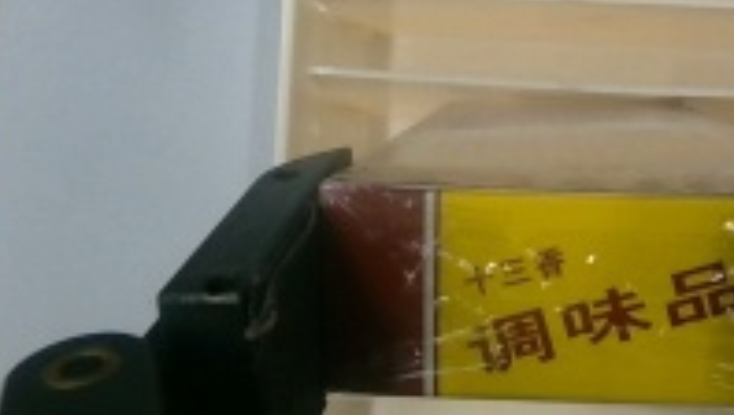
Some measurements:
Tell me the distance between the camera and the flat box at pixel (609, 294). Around 7.9 centimetres.
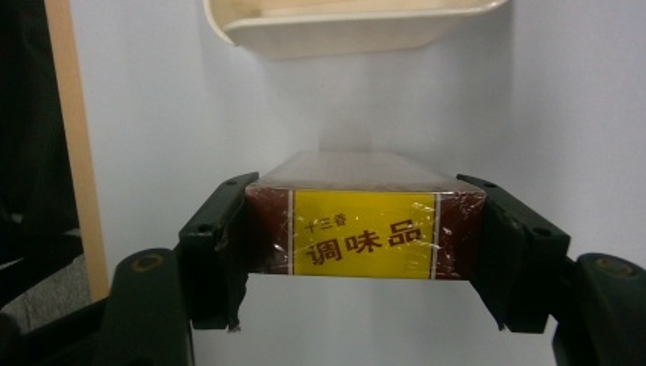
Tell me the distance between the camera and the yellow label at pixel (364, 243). Around 8.2 centimetres.
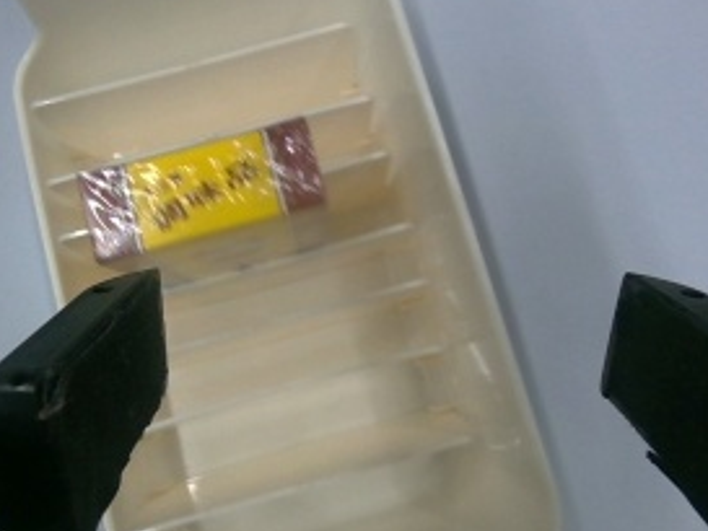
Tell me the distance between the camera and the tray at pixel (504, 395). Around 17.6 centimetres.
